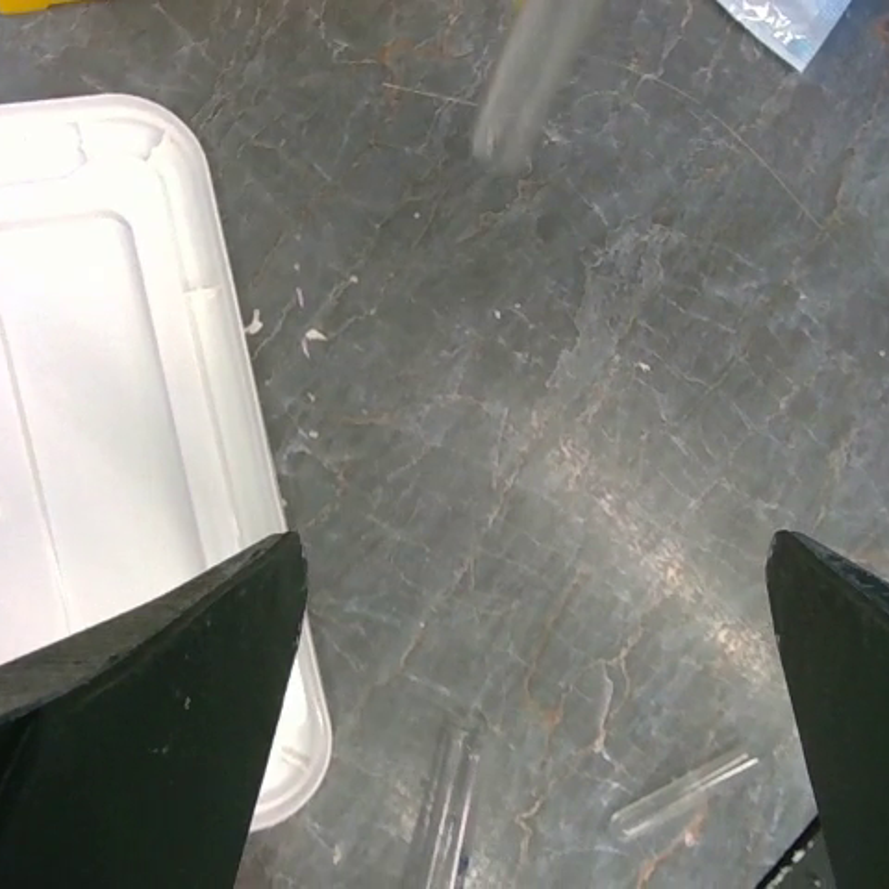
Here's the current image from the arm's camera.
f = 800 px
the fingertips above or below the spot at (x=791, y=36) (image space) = below
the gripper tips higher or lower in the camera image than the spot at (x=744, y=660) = higher
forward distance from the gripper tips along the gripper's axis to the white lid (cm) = 11.0
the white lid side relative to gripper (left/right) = left
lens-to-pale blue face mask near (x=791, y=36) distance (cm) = 40.0
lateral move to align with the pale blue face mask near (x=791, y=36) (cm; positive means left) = -12.8
